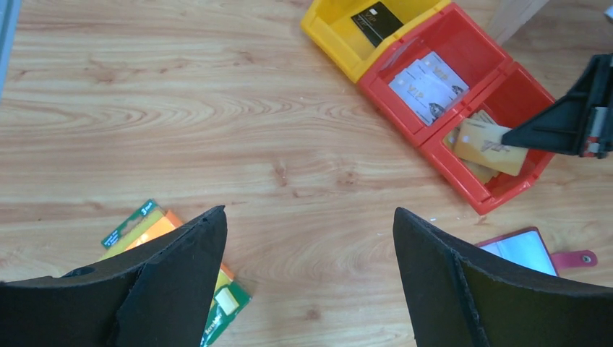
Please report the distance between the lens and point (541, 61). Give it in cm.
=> 54.6 centimeters.
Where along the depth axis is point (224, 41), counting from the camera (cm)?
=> 44.3 centimeters.
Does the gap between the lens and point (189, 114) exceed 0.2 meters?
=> Yes.
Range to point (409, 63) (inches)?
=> 18.9 inches.
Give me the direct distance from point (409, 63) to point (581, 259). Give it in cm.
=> 35.6 centimeters.
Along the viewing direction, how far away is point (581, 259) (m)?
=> 0.404 meters.
